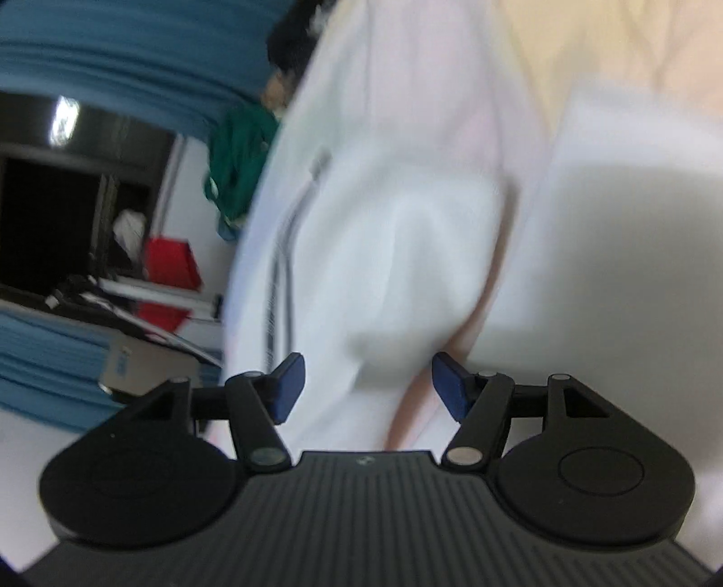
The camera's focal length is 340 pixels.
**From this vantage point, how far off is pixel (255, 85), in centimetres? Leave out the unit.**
119.1

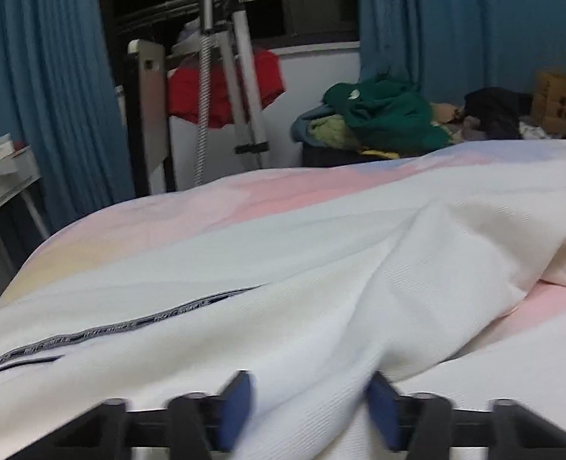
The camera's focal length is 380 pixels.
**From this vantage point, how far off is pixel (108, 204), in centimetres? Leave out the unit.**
168.3

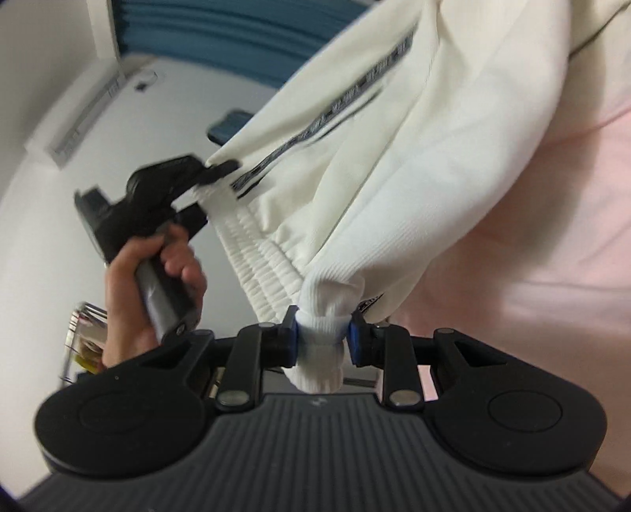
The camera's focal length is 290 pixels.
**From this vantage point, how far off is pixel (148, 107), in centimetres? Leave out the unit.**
177.3

